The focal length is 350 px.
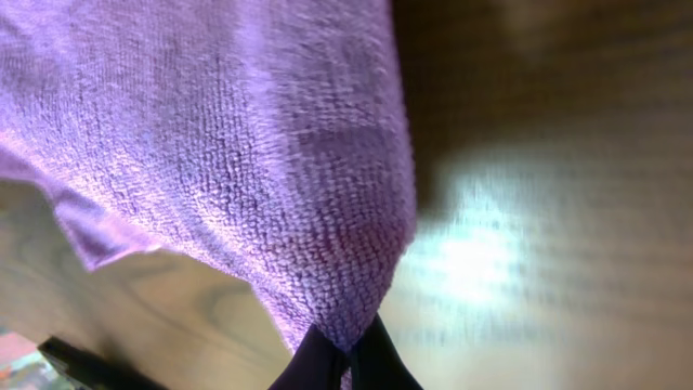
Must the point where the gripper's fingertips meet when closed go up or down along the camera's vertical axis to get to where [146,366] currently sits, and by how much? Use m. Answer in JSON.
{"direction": "down", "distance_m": 0.148}

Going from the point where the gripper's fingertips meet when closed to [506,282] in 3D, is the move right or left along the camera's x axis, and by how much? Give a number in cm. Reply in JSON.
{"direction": "right", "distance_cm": 5.6}

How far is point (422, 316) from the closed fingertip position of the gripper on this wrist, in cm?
6.3

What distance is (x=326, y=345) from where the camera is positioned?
0.217 ft

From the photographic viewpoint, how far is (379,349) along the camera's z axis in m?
0.064

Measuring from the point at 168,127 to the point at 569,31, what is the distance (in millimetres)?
121

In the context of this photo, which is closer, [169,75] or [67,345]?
[169,75]

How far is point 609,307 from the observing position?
0.108m

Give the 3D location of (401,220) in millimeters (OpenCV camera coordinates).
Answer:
(16, 7, 97)

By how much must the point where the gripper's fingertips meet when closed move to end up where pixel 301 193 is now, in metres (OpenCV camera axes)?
(-0.011, -0.035, 0.004)

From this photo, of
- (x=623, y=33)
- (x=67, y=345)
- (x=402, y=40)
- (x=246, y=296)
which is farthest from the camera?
(x=67, y=345)

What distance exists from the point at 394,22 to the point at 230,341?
230 mm

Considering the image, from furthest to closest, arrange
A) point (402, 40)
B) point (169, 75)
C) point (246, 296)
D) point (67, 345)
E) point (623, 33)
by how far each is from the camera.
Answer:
point (67, 345) > point (246, 296) > point (169, 75) > point (402, 40) > point (623, 33)

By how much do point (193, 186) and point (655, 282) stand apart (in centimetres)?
14.3

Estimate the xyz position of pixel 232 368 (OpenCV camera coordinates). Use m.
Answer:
(-0.084, 0.133, 0.264)

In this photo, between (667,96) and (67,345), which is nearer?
(667,96)

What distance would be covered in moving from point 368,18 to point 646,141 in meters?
0.074

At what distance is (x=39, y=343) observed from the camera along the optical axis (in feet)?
1.914

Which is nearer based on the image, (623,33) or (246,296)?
(623,33)

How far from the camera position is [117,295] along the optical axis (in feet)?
0.988

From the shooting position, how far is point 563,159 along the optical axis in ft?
0.306

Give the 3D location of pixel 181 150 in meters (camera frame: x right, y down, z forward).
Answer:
(-0.056, -0.015, 0.121)

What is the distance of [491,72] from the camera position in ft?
0.298

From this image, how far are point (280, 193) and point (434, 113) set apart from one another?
0.166 feet

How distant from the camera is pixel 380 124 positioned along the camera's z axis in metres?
0.094

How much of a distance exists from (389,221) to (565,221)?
0.052 meters

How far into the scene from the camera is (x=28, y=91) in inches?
5.71
